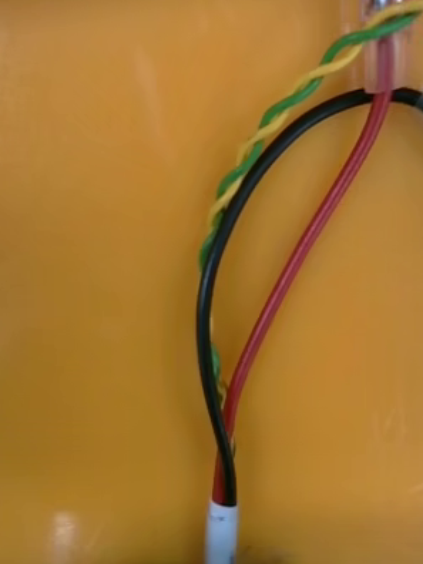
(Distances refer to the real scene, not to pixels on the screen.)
distance between the spot at 137,426 and the spot at 343,480:
34 mm
the spot at 53,442 z distance from camera:
86 mm
depth of the spot at 272,302:
78 mm
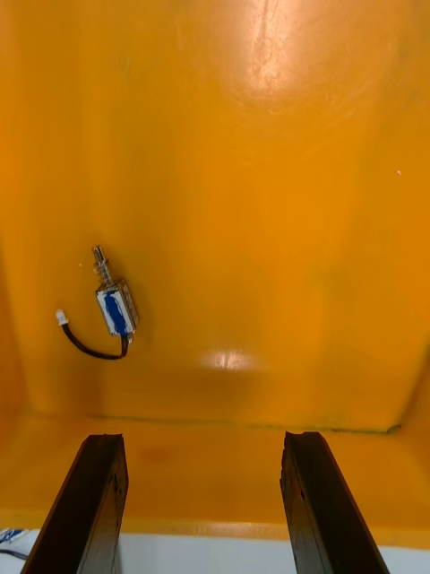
distance between the spot at 215,134 and the spot at 68,145:
74 mm
the spot at 246,346 z distance from camera:
228 mm
depth of the spot at 329,441:
251 mm
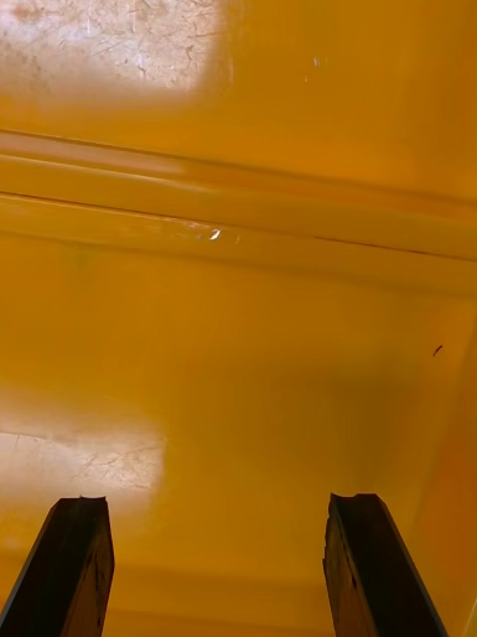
distance between the spot at 179,0 and the spot at 328,444:
253 mm
the spot at 295,353 z distance from camera:
279 mm
depth of the spot at 348,79:
230 mm
